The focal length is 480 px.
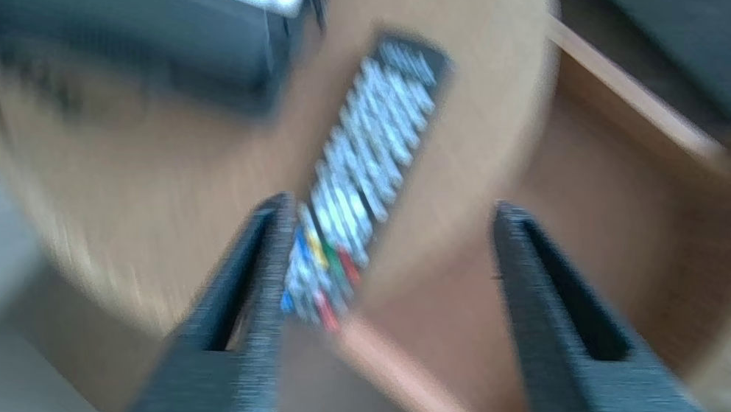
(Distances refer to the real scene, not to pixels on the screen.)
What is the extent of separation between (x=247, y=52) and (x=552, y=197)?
0.887ft

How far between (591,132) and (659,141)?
0.172 ft

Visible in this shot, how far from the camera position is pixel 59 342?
989 millimetres

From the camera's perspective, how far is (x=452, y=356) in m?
0.41

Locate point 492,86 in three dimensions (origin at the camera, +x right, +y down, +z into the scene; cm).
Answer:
(8.4, -7.9, 31.9)

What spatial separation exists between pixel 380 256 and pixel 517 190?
154 millimetres

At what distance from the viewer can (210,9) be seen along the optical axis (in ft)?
0.92

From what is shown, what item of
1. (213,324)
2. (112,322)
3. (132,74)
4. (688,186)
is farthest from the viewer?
(112,322)

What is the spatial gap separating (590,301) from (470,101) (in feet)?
0.81

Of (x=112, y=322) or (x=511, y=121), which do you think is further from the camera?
(x=112, y=322)

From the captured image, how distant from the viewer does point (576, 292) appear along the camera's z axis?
92mm

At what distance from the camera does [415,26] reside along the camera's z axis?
324 mm

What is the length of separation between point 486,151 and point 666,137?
5.50 inches

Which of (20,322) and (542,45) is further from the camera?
(20,322)

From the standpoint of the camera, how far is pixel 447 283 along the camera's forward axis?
411mm

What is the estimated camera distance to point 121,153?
1.077 feet

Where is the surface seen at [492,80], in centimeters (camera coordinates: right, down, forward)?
(8.3, -8.2, 32.0)

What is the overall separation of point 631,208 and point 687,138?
79 millimetres

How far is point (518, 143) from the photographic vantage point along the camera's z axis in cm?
31.7

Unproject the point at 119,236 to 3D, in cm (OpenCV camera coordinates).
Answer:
(-17.4, 2.1, 33.1)

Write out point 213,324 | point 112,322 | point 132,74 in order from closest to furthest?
point 213,324
point 132,74
point 112,322

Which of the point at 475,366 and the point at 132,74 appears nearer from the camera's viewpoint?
the point at 132,74

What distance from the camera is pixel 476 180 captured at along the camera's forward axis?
1.041 feet
